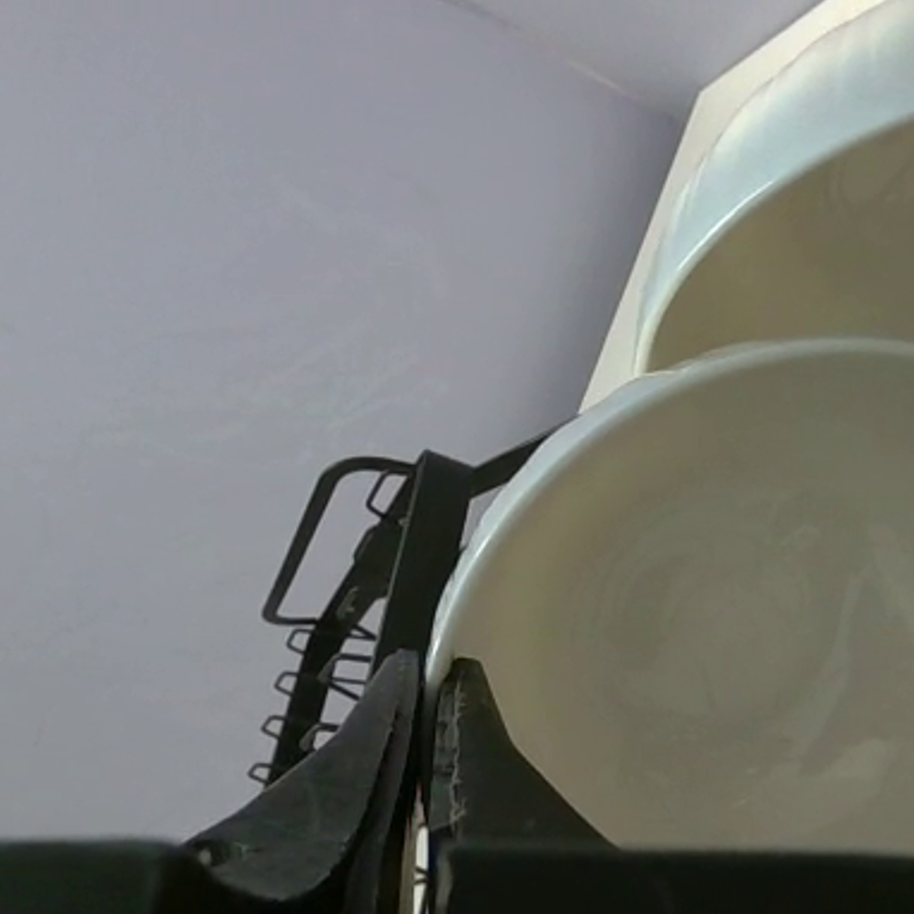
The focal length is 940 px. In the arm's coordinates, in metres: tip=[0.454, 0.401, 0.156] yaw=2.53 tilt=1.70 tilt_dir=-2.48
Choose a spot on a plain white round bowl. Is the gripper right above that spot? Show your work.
Plain white round bowl: at (845, 594)
Going straight down, the gripper lands at: (629, 747)
Offset right in the picture ≈ 0.036 m
Offset up in the picture ≈ 0.012 m
Picture right, in the arm's axes = (cos(yaw), sin(yaw)) = (cos(2.53), sin(2.53)) = (-0.819, 0.574)
Picture up, in the arm's axes = (-sin(yaw), cos(yaw)) = (-0.574, -0.819)
Move = offset right · picture right + offset up · picture up = 0.036 · (-0.819, 0.574) + 0.012 · (-0.574, -0.819) = (-0.036, 0.011) m
New position = tip + move = (0.454, 0.401) + (-0.036, 0.011) = (0.418, 0.412) m
Length of the move = √((-0.036)² + 0.011²) = 0.038 m
Lined up (within 0.02 m)? 0.038 ≥ 0.02, so no
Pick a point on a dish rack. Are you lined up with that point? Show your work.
Dish rack: at (350, 640)
Going straight down, the gripper lands at: (629, 747)
Offset right in the picture ≈ -0.204 m
Offset up in the picture ≈ 0.278 m
Picture right, in the arm's axes = (cos(yaw), sin(yaw)) = (cos(2.53), sin(2.53)) = (-0.819, 0.574)
Picture up, in the arm's axes = (-sin(yaw), cos(yaw)) = (-0.574, -0.819)
Move = offset right · picture right + offset up · picture up = -0.204 · (-0.819, 0.574) + 0.278 · (-0.574, -0.819) = (0.008, -0.345) m
New position = tip + move = (0.454, 0.401) + (0.008, -0.345) = (0.462, 0.056) m
Length of the move = √(0.008² + (-0.345)²) = 0.345 m
Lined up (within 0.02 m)? 0.345 ≥ 0.02, so no
